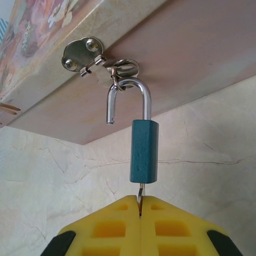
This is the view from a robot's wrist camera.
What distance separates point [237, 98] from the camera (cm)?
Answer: 11.3 cm.
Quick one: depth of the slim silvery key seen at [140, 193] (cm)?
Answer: 8.8 cm.
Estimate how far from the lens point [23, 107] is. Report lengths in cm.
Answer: 13.1 cm.
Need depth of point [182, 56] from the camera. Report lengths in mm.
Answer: 96 mm.
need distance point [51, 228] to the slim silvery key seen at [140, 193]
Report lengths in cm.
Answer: 16.2 cm.
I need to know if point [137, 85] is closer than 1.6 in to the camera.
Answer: No.
